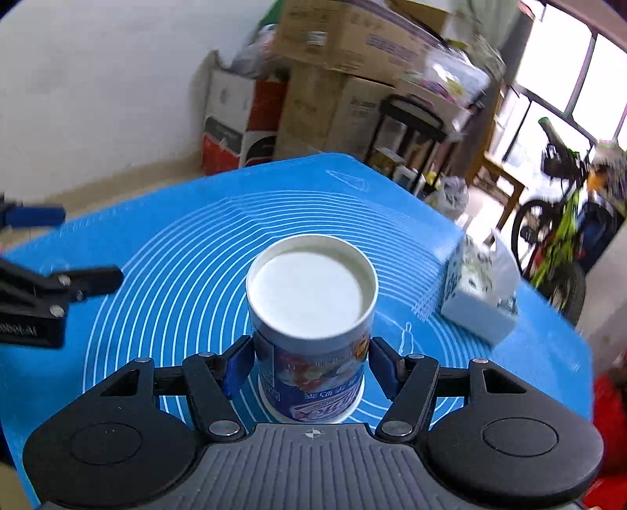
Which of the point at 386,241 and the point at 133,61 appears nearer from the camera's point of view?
the point at 386,241

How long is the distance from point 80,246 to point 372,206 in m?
0.406

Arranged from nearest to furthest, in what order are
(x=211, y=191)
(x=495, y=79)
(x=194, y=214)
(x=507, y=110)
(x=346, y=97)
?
(x=194, y=214)
(x=211, y=191)
(x=346, y=97)
(x=495, y=79)
(x=507, y=110)

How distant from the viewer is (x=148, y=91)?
802mm

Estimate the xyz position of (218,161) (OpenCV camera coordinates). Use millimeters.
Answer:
(-378, -452, 1060)

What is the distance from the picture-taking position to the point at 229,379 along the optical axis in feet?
0.332

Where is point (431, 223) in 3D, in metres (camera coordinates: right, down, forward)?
(0.197, -0.087, 0.459)

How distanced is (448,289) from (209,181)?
344mm

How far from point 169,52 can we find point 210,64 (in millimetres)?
192

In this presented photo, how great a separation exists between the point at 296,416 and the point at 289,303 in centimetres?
6.6

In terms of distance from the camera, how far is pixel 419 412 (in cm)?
6.4

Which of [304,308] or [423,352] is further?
[423,352]

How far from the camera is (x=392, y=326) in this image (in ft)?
0.910

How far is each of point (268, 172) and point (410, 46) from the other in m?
0.640

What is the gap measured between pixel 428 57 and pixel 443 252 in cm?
59.2

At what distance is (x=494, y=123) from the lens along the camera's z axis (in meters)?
1.268

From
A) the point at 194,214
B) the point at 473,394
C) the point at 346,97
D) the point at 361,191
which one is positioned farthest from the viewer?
the point at 346,97

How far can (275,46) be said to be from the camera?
0.636 meters

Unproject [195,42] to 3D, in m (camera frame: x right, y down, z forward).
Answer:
(-0.445, -0.874, 0.775)

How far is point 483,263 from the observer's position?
30.5 cm

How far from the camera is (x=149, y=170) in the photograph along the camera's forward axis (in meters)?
1.045

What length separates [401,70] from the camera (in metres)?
0.678

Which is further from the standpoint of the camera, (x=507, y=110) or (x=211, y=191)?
(x=507, y=110)
